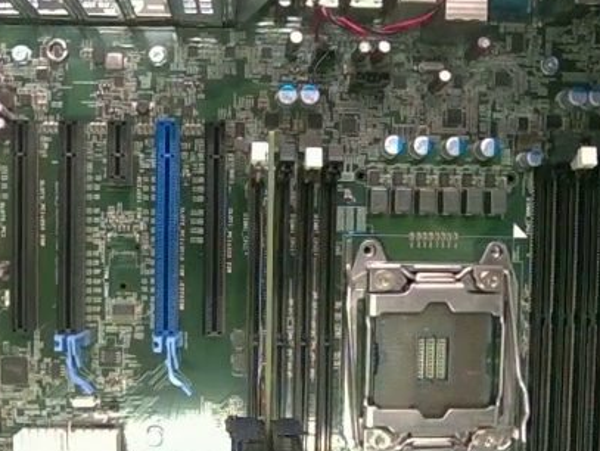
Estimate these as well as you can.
Measured in 3D, the distance from the point at (437, 285) to the point at (242, 98) is 4.6in.
Measured from the camera, the point at (562, 369) is 10.4in away.
A straight line from the point at (479, 358) to the point at (134, 324) would be 6.0in long.
The point at (515, 25) lies at roughly 10.6in from the camera.
